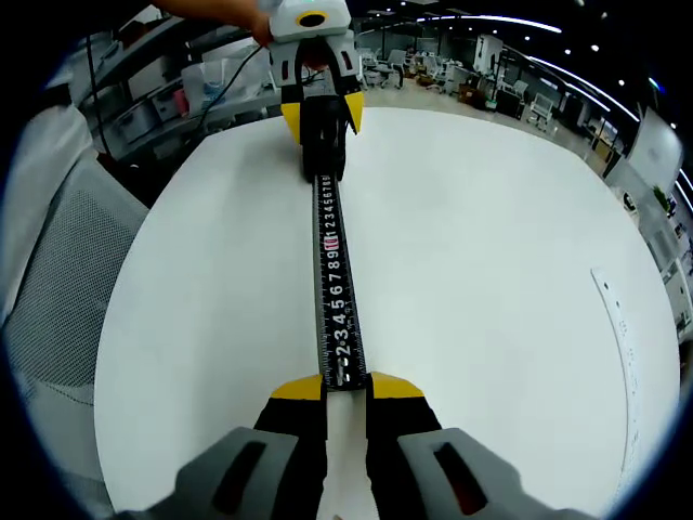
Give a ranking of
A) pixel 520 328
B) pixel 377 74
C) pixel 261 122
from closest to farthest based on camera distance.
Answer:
pixel 520 328
pixel 261 122
pixel 377 74

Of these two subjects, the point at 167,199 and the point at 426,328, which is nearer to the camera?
the point at 426,328

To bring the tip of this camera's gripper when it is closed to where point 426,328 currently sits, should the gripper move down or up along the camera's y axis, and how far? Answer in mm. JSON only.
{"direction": "up", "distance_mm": 20}

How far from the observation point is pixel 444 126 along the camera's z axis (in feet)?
1.17

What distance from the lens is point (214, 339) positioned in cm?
14.0

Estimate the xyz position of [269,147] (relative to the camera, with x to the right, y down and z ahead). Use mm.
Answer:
(-124, -181, 298)

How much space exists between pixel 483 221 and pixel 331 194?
0.15 m

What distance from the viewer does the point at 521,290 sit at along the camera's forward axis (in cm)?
15.9

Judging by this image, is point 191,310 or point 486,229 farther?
point 486,229

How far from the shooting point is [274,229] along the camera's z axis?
19.8 cm

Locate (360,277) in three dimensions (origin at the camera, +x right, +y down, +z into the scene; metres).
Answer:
(0.007, 0.008, 0.168)

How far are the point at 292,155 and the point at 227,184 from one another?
95mm

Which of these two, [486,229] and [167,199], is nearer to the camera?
[486,229]

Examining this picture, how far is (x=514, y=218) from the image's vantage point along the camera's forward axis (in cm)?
21.1

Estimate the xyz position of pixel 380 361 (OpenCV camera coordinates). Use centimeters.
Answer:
(1.8, 5.8, 13.4)

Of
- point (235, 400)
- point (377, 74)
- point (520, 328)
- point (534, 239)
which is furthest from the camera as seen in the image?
point (377, 74)

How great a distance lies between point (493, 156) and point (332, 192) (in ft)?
0.97

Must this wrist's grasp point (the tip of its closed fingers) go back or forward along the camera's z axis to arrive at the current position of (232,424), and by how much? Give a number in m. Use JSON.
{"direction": "back", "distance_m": 0.018}

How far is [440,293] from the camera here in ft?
0.53

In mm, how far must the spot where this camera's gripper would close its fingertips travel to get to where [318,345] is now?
29

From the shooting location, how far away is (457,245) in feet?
0.61

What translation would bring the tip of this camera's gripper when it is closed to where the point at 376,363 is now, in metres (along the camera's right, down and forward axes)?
(0.012, -0.002, 0.008)

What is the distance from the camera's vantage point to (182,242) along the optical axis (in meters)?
0.20

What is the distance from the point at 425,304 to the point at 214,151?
411 millimetres

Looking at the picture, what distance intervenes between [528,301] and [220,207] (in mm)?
322

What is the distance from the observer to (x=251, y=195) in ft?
0.75

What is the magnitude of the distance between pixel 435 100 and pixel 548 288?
408.5 cm
